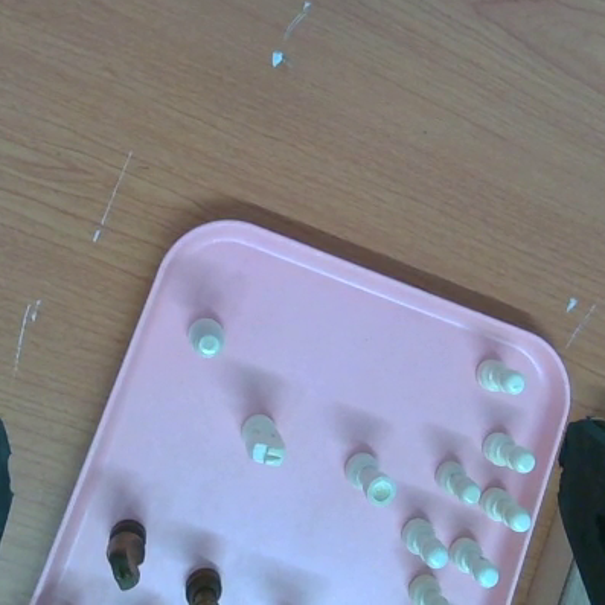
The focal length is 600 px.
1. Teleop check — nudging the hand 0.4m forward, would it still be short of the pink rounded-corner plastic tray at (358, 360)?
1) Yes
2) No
2) No
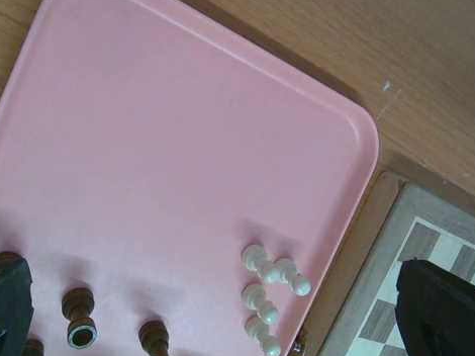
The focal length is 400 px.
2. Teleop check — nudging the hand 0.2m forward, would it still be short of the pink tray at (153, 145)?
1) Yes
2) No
2) No
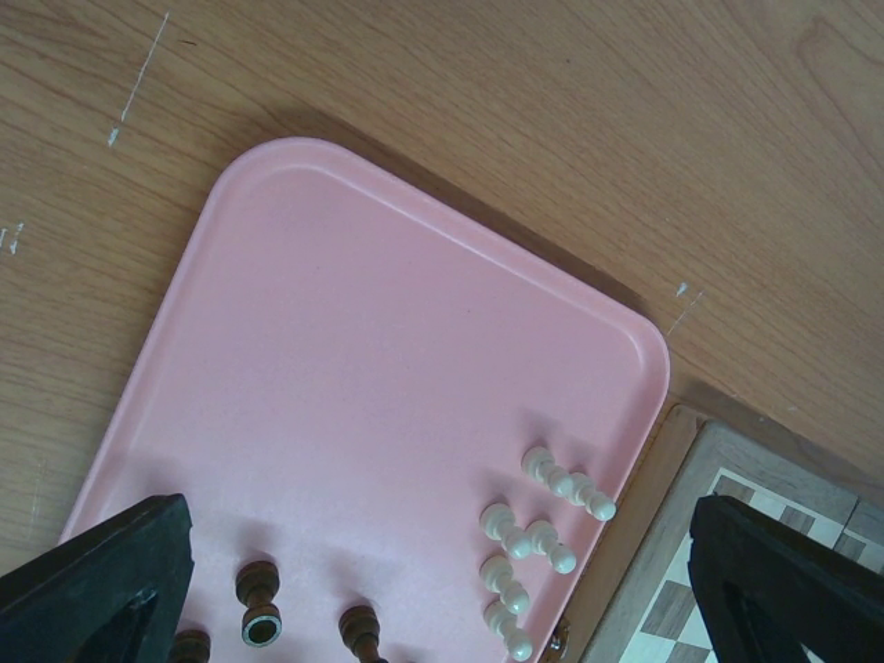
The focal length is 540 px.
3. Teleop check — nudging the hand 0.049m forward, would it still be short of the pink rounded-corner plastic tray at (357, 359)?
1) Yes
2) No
1) Yes
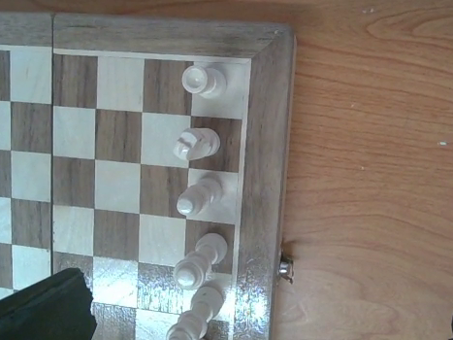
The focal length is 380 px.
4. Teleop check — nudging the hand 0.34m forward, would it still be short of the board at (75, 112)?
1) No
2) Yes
1) No
